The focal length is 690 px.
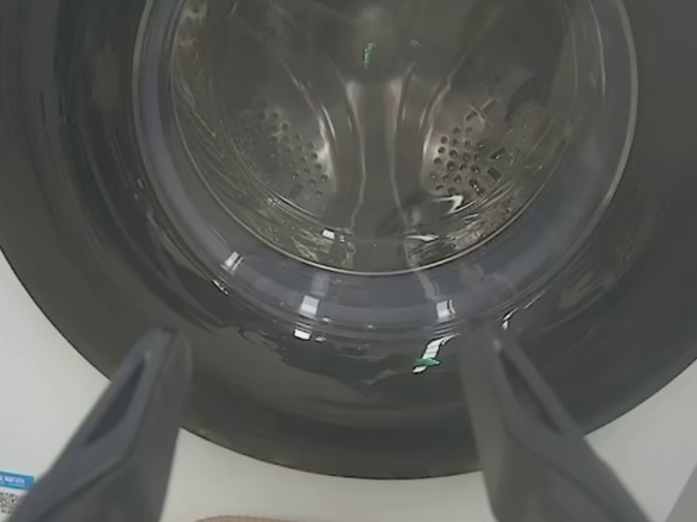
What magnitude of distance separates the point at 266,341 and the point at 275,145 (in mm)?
126

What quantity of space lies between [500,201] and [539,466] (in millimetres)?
373

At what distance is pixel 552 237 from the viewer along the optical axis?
1.439 ft

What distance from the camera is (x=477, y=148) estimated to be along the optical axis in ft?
1.43

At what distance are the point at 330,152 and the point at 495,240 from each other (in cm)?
12.2

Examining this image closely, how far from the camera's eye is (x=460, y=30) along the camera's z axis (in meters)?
0.39

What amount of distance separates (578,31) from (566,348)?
0.19 metres

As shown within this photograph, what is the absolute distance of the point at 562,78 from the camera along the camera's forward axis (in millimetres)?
392

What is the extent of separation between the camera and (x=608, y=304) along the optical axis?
0.42m

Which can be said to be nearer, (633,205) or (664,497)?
(633,205)

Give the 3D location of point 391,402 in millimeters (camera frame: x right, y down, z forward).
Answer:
(28, 91, 458)

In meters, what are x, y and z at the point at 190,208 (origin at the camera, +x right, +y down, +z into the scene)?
(-0.099, -0.033, 0.436)

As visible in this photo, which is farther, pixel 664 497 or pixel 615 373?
pixel 664 497

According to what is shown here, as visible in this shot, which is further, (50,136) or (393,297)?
(393,297)

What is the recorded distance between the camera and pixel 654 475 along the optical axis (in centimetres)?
52.7

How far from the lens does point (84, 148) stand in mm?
388

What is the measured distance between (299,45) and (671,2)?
20.1cm

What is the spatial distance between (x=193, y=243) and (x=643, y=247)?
0.881ft

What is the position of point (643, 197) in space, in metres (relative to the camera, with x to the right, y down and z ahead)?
(0.165, -0.036, 0.391)

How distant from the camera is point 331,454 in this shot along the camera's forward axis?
47.1 cm

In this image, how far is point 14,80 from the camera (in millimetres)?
353
